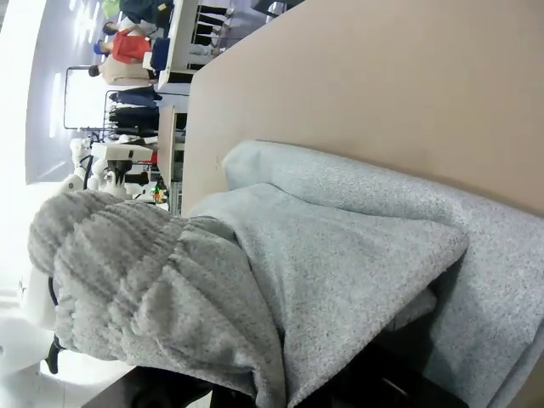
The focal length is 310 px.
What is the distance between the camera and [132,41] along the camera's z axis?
3.023m

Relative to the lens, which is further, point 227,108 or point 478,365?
point 227,108

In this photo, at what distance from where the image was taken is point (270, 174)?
23.1 centimetres

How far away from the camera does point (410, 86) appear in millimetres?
132

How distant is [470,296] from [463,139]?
2.50 inches

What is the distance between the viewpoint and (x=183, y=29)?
141.4 cm

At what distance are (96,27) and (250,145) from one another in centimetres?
674.5

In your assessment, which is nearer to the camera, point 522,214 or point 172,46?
point 522,214

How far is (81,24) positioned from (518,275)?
651.0 cm

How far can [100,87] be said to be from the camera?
3.610m

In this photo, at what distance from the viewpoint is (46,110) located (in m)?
3.564

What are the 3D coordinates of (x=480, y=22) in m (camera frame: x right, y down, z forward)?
(0.088, -0.080, 0.090)

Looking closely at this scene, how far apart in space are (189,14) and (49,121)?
3859 mm

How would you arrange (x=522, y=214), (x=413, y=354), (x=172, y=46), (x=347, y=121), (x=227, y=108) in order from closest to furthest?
(x=522, y=214), (x=413, y=354), (x=347, y=121), (x=227, y=108), (x=172, y=46)

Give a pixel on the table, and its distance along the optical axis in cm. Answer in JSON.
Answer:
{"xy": [382, 84], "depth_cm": 14.9}

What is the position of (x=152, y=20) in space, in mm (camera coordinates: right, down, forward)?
(-1434, -2294, 2993)

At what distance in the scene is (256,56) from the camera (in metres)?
0.315

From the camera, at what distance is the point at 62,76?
399.0 centimetres
